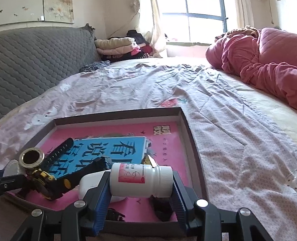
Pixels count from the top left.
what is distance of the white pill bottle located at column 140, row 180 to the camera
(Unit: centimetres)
It's roughly 9.8 centimetres from the lens.
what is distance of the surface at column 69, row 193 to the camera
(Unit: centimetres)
It's roughly 15.5 centimetres from the lens.
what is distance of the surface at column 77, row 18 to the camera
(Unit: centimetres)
It's roughly 155.9 centimetres from the lens.
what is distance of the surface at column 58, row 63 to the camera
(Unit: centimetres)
It's roughly 102.9 centimetres from the lens.
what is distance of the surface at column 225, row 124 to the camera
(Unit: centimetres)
It's roughly 28.8 centimetres from the lens.
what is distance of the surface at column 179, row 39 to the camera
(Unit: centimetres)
It's roughly 303.5 centimetres from the lens.
